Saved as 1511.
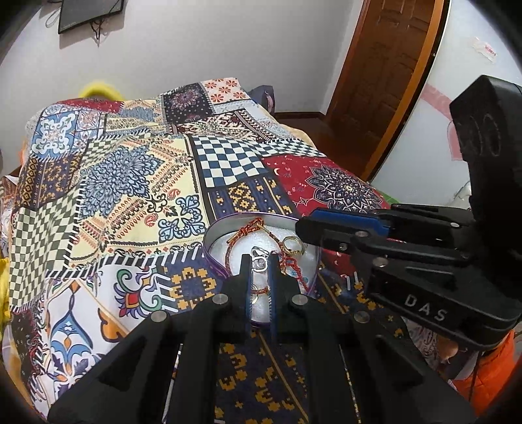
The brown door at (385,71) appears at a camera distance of 1.155 m.
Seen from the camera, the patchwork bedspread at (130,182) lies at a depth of 0.196 m.
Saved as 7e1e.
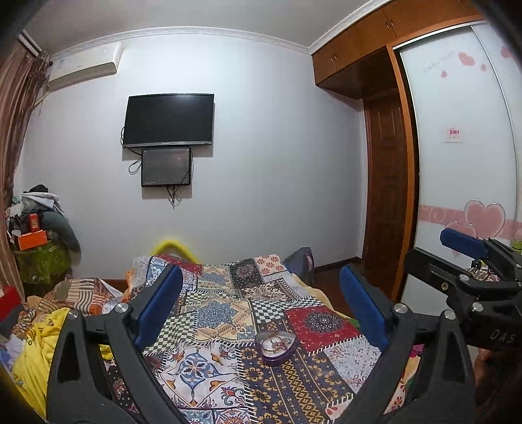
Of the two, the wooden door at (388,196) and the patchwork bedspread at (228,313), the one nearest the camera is the patchwork bedspread.
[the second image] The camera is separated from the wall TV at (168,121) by 1.311 m.
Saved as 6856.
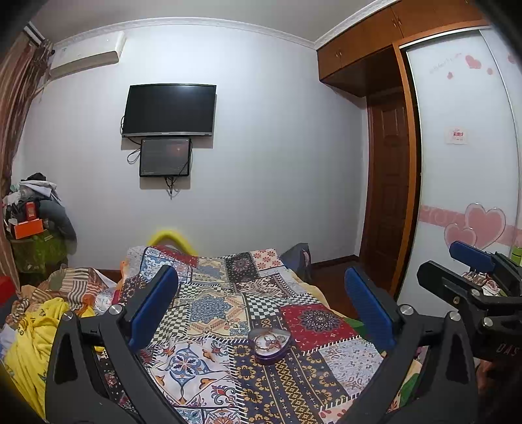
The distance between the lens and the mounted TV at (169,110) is 1.268 m.
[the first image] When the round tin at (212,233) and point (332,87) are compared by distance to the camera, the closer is the round tin at (212,233).
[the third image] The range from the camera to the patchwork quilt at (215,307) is 0.522 m.
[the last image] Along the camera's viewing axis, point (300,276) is 1.596 m out.
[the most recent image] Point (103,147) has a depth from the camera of 1.172 m.
